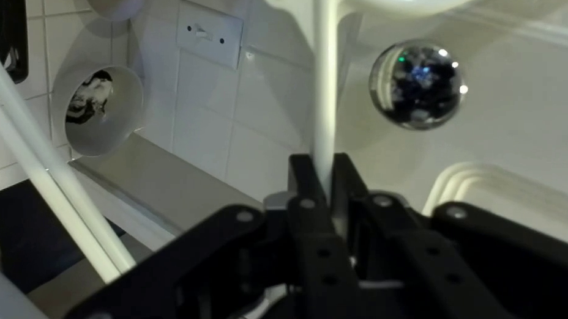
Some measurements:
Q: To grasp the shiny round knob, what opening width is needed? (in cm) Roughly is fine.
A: about 3 centimetres
